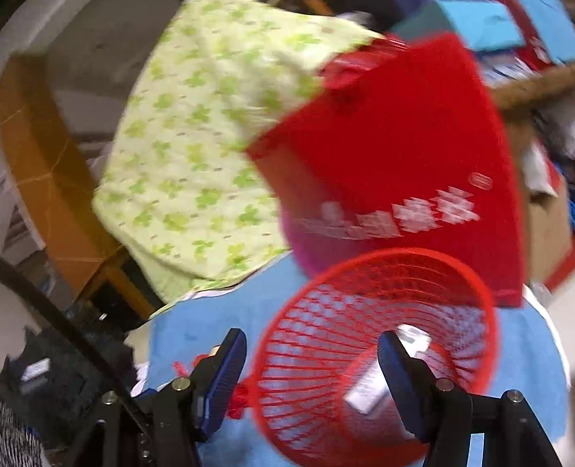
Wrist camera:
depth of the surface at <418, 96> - 5.7 in
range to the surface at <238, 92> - 30.7 in
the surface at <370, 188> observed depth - 8.5 in
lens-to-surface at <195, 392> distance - 2.7 in
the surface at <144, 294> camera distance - 46.6 in
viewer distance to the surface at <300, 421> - 8.9 in
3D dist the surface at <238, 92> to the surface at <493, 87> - 29.6 in
